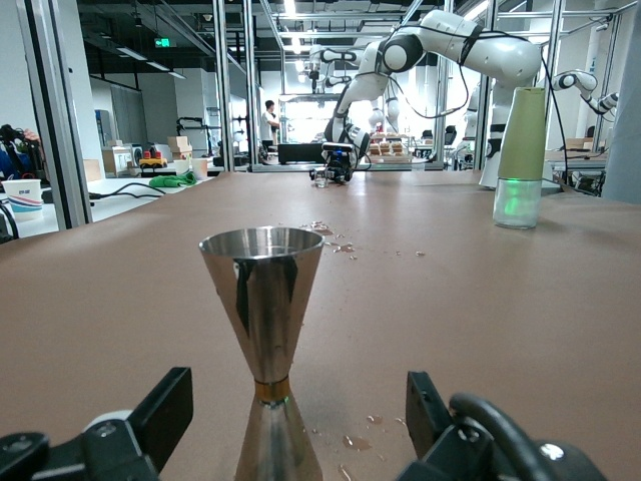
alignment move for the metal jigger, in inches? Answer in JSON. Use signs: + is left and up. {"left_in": 0.4, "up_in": 2.2}
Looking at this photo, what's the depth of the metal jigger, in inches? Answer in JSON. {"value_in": 5.1}
